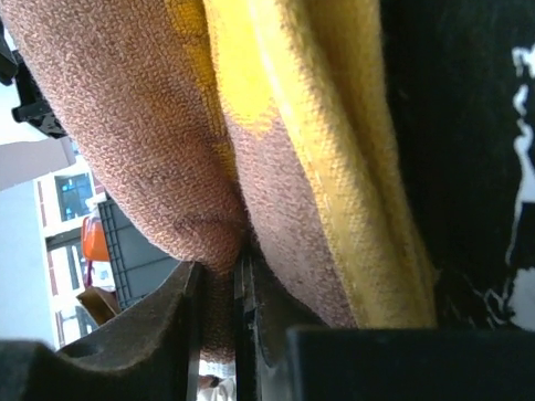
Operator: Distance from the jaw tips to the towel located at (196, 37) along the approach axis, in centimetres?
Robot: 1.4 centimetres
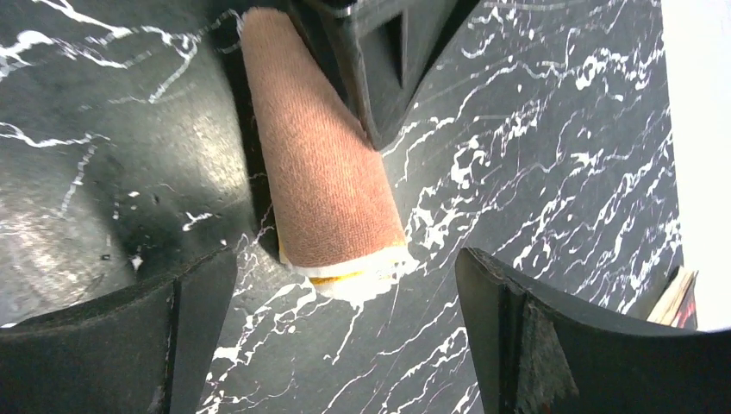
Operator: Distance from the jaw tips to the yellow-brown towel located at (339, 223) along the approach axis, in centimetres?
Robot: 3.0 centimetres
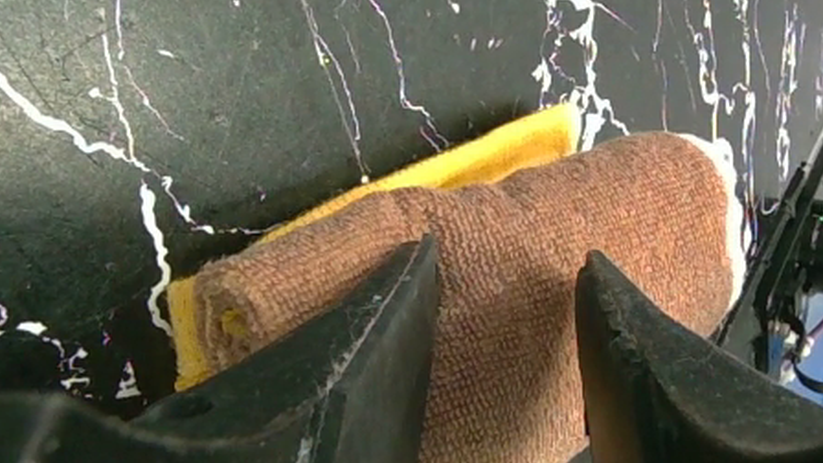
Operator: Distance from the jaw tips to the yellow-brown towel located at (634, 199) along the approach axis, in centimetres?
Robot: 2.4 centimetres
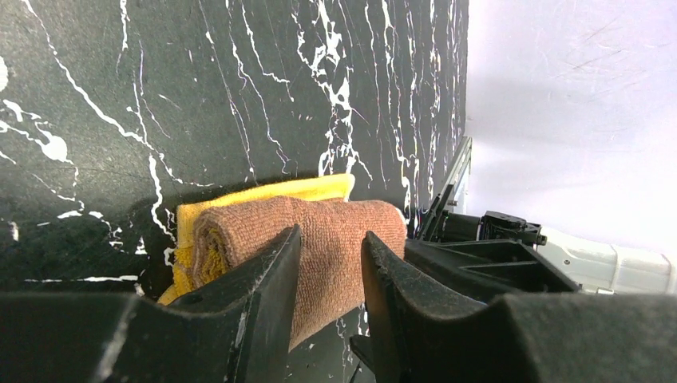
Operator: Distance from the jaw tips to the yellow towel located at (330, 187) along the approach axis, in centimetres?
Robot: 5.2 centimetres
